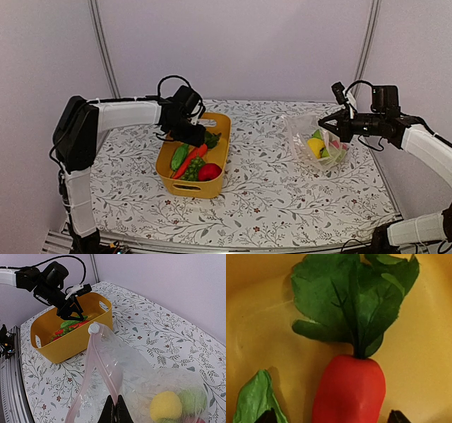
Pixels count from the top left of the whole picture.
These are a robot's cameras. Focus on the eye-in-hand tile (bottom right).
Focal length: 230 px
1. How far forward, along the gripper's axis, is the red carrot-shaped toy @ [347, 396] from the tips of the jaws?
0.021 m
